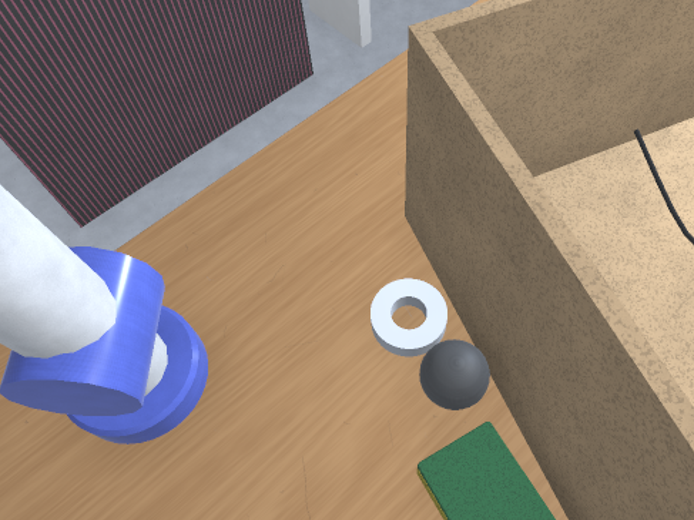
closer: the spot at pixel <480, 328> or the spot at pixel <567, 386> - the spot at pixel <567, 386>
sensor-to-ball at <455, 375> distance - 426 mm
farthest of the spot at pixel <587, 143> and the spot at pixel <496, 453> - the spot at pixel <587, 143>
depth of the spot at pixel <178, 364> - 471 mm
